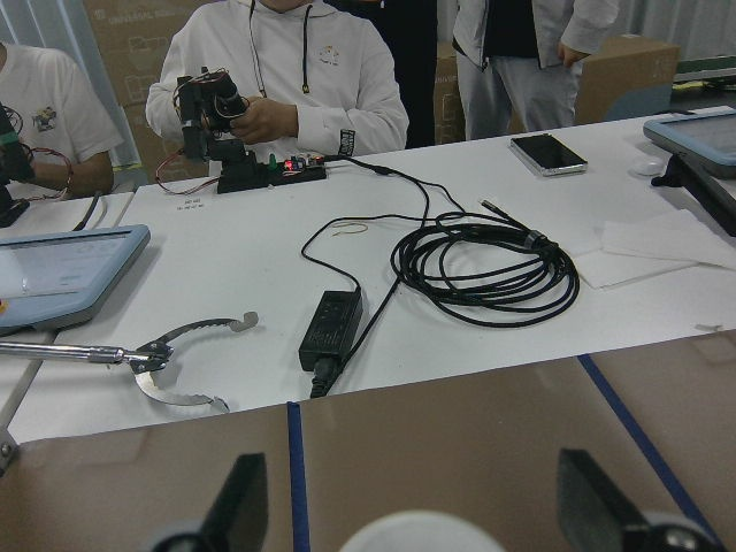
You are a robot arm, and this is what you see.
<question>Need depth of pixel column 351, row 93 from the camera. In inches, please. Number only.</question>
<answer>50.0</answer>
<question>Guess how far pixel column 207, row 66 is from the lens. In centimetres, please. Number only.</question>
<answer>124.4</answer>
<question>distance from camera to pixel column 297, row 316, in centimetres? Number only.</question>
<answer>63.9</answer>
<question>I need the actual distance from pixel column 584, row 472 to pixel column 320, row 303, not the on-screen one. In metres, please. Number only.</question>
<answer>0.491</answer>
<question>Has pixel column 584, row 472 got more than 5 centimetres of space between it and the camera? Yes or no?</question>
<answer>yes</answer>
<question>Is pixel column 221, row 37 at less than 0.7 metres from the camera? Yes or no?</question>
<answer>no</answer>
